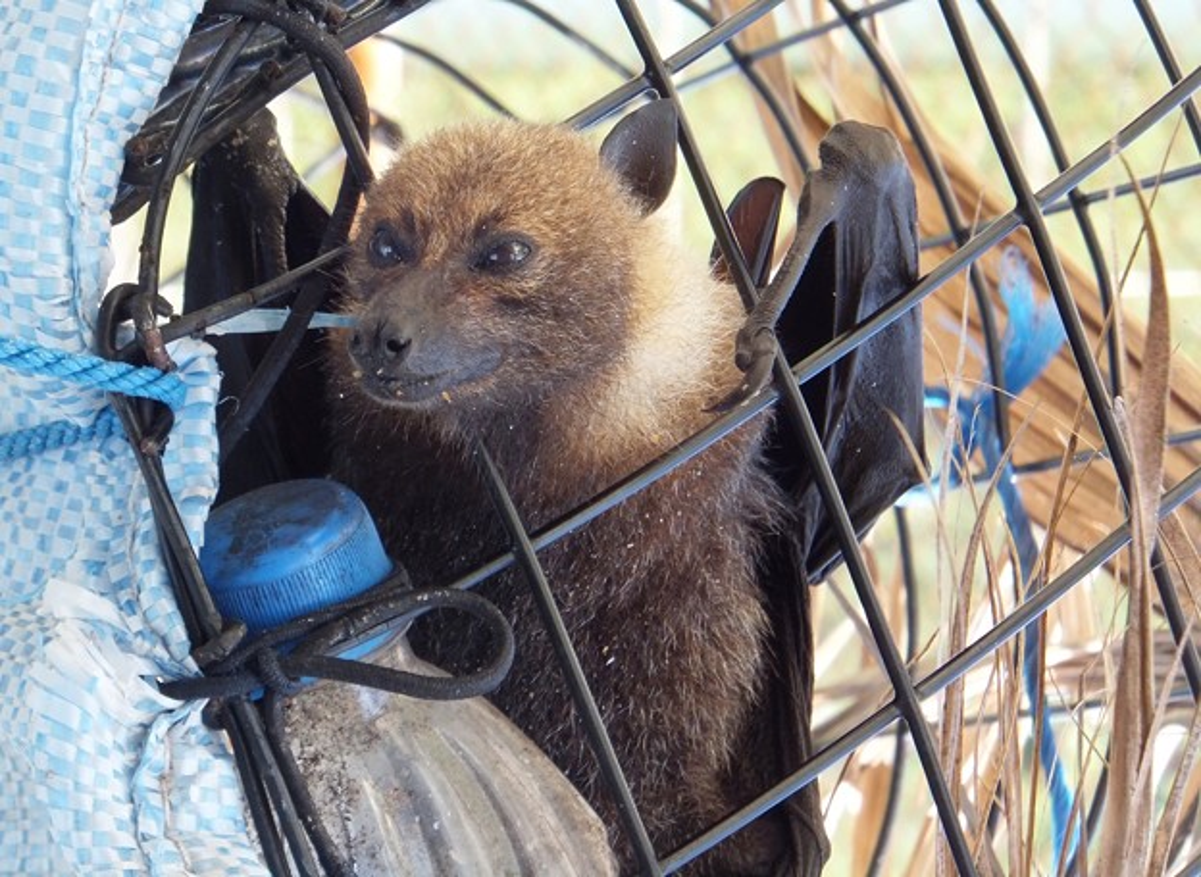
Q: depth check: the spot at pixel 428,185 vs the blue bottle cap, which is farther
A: the spot at pixel 428,185
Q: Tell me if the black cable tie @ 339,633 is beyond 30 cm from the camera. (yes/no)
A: yes
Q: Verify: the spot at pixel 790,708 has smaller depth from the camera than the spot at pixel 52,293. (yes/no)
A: no
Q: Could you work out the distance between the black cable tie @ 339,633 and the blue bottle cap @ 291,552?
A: 1.7 cm
